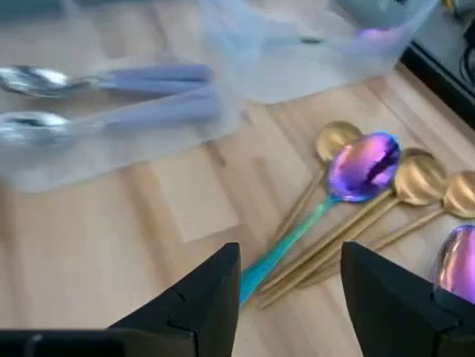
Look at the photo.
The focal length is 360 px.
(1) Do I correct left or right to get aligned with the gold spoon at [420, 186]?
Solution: Right for the gold spoon at [420, 186].
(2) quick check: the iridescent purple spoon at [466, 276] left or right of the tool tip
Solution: right
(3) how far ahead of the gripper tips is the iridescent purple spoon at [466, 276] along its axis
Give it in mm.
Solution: Roughly 94 mm ahead of the tips.
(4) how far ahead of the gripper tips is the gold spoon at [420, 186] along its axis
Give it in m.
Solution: I'd say 0.158 m.
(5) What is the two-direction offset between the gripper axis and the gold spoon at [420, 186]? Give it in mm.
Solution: You'd move 109 mm right and 34 mm down.
